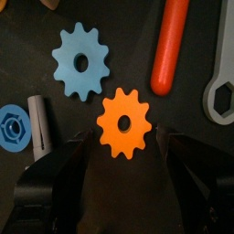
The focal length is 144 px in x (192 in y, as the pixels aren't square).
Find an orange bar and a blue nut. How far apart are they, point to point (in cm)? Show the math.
Orange bar: pixel (171, 46), depth ≈ 12.5 cm
Blue nut: pixel (13, 126), depth ≈ 14.0 cm
Offset across the image ≈ 15.9 cm
Depth offset = 14.0 - 12.5 = 1.5 cm
Distance = √(offset across the image² + depth offset²) = √(15.9² + 1.5²) = 16.0 cm
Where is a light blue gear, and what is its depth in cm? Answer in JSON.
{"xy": [80, 62], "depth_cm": 14.2}
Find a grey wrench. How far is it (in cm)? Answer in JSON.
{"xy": [220, 96], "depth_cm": 14.7}
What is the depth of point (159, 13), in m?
0.14
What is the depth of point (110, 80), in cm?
14.4
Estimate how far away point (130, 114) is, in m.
0.14
